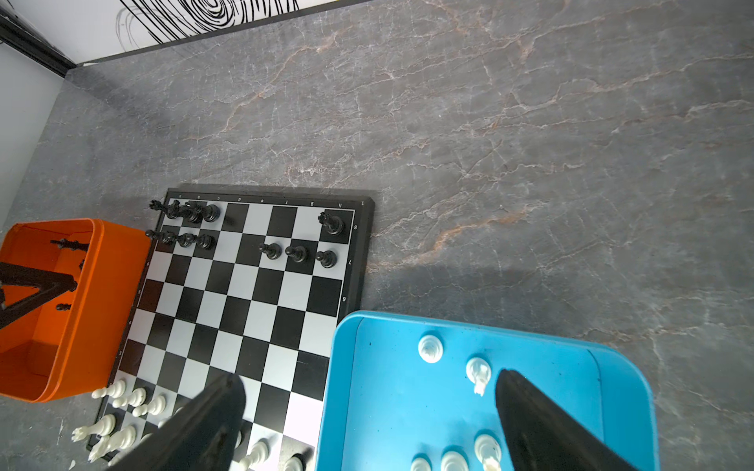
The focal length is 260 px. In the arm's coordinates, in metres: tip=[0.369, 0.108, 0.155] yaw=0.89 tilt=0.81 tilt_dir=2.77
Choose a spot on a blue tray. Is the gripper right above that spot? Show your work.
Blue tray: at (619, 387)
Where the gripper would land: (416, 348)
Error right in the image ≈ 0.124 m
Error up in the image ≈ -0.018 m
Image right, in the arm's axes = (cos(yaw), sin(yaw)) = (cos(0.89), sin(0.89)) = (0.629, 0.777)
Image up, in the arm's axes = (-sin(yaw), cos(yaw)) = (-0.777, 0.629)
Move = error right × image right + error up × image up = 0.124 × (0.629, 0.777) + (-0.018) × (-0.777, 0.629) = (0.092, 0.085) m
New position = tip + move = (0.369, 0.108) + (0.092, 0.085) = (0.461, 0.193) m
Length of the move = √(0.092² + 0.085²) = 0.125 m
Lined up (within 0.02 m)? 0.125 ≥ 0.02, so no
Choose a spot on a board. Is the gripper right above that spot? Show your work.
Board: at (244, 318)
Where the gripper would land: (416, 348)
Error right in the image ≈ -0.168 m
Error up in the image ≈ 0.023 m
Image right, in the arm's axes = (cos(yaw), sin(yaw)) = (cos(0.89), sin(0.89)) = (0.629, 0.777)
Image up, in the arm's axes = (-sin(yaw), cos(yaw)) = (-0.777, 0.629)
Move = error right × image right + error up × image up = -0.168 × (0.629, 0.777) + 0.023 × (-0.777, 0.629) = (-0.124, -0.116) m
New position = tip + move = (0.369, 0.108) + (-0.124, -0.116) = (0.245, -0.008) m
Length of the move = √((-0.124)² + (-0.116)²) = 0.170 m
Lined up (within 0.02 m)? 0.170 ≥ 0.02, so no
